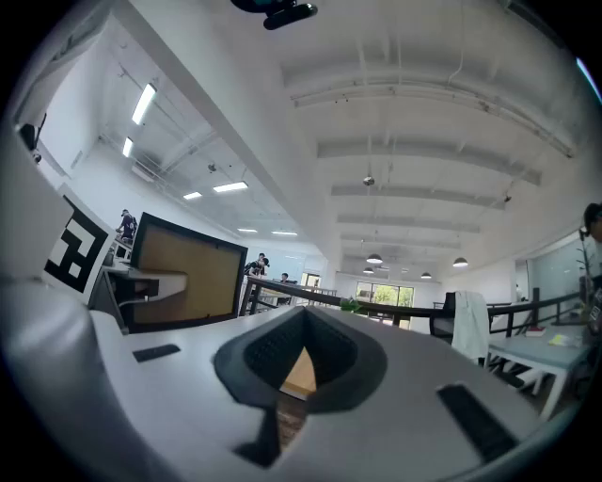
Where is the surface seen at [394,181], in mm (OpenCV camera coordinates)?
(2208, -1386, 3006)

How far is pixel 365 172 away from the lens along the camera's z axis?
3.01 metres

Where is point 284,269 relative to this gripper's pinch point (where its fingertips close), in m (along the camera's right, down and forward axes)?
(-0.834, 1.304, 5.816)

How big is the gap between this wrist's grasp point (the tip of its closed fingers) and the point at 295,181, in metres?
2.27

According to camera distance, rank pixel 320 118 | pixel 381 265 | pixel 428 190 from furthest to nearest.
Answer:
pixel 381 265 > pixel 428 190 > pixel 320 118

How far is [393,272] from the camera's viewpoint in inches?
224.72

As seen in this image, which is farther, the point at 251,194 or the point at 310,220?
the point at 251,194

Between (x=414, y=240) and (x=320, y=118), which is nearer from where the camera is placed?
(x=320, y=118)

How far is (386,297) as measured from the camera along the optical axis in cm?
534.5

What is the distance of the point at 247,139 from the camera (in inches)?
46.57

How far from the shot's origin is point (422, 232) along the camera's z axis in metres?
4.28

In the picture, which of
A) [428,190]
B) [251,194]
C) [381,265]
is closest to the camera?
[428,190]

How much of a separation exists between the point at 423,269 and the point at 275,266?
678.8 centimetres

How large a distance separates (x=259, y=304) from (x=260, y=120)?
2025 mm

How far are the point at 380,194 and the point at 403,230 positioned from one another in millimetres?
2092

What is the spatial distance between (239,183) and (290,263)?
395.1 centimetres

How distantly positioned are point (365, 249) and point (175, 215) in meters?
7.92

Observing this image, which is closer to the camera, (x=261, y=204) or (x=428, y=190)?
(x=428, y=190)

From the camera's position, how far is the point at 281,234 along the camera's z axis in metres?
6.27

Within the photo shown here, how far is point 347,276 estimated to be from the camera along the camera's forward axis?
20.271 ft

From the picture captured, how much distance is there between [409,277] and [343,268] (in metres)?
3.08

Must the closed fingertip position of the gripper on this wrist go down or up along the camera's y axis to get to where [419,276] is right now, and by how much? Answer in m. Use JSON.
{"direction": "down", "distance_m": 1.693}

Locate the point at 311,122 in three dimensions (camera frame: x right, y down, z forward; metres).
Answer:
(0.132, -2.031, 2.108)

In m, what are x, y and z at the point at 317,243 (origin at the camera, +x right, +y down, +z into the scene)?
(0.348, 0.146, 3.729)

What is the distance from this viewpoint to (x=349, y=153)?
243.7cm

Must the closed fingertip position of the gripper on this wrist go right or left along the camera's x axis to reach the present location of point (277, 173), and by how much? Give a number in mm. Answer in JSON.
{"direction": "left", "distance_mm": 340}

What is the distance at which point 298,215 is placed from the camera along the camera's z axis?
2.42 metres
